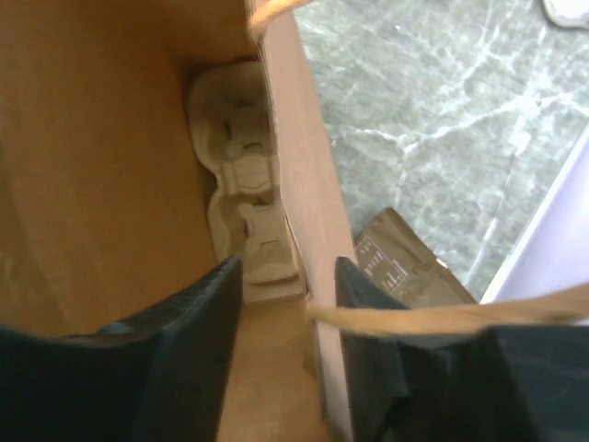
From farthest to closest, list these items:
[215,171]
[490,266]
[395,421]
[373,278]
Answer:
[490,266], [373,278], [215,171], [395,421]

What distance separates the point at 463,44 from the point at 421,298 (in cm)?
30.2

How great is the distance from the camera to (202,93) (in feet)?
1.143

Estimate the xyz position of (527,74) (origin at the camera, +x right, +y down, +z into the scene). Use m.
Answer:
(0.275, -0.176, 0.435)

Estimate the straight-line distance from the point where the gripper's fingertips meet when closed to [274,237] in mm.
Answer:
228

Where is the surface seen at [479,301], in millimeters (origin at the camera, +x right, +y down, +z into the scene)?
(220, 102, 446)

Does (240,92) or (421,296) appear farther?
(421,296)

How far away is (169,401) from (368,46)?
425 millimetres

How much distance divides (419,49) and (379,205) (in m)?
0.188

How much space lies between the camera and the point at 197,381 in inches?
3.68

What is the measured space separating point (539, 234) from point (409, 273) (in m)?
0.190

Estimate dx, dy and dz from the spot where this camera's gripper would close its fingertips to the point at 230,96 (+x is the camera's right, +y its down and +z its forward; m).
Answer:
(-0.065, -0.141, 0.210)

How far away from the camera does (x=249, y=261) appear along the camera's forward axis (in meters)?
0.375

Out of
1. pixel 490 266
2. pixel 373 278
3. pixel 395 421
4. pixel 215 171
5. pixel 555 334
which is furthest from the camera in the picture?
pixel 490 266

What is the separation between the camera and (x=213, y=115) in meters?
0.354

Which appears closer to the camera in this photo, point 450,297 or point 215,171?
point 215,171

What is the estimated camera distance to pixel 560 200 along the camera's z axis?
1.519 feet

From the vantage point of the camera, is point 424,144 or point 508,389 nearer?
point 508,389

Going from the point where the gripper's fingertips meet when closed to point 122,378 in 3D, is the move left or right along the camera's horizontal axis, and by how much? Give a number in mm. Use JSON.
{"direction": "left", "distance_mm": 22}

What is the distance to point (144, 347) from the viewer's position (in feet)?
0.208

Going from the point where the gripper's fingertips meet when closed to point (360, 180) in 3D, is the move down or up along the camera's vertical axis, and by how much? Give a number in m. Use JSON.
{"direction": "up", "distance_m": 0.063}

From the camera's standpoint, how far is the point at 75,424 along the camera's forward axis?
0.050 m

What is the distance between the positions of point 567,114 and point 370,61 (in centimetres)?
25.8

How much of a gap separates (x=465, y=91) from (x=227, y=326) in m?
0.419

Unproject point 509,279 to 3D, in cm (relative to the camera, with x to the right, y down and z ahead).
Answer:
(26.2, 7.6, 45.3)

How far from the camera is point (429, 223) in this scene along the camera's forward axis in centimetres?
43.3

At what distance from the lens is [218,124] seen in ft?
1.173
